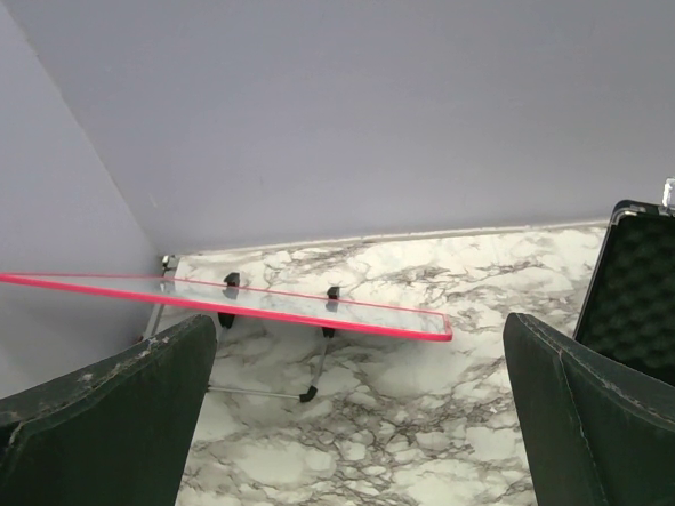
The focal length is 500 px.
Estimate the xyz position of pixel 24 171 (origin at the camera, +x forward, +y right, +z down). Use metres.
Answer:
(0.583, -0.346, -0.090)

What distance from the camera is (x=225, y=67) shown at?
623mm

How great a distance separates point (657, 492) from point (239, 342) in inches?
26.61

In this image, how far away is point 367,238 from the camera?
82.0 centimetres

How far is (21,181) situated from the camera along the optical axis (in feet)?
1.891

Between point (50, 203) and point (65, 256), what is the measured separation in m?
0.065

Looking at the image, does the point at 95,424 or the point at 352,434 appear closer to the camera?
the point at 95,424

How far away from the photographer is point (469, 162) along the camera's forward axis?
0.709 meters

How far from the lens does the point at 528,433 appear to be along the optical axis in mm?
124

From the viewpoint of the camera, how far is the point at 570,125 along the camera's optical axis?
0.655 m

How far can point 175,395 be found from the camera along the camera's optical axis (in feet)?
0.401

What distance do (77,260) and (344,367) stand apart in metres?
0.365

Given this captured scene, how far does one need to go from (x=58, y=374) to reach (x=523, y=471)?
544 mm

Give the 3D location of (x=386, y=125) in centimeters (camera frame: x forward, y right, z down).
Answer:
(66.9, 6.8, -17.3)

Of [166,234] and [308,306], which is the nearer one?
[308,306]

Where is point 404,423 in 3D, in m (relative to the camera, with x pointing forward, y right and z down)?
(0.589, 0.082, 0.206)

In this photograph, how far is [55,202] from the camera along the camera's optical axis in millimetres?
628

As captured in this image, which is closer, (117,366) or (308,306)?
(117,366)

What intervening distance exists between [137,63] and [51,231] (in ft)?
0.739

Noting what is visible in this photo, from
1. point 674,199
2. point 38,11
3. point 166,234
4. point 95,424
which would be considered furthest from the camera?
point 166,234

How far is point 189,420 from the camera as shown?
13.0cm

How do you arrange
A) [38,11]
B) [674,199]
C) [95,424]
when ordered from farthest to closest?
[38,11] → [674,199] → [95,424]

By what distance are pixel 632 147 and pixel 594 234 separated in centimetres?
14.8
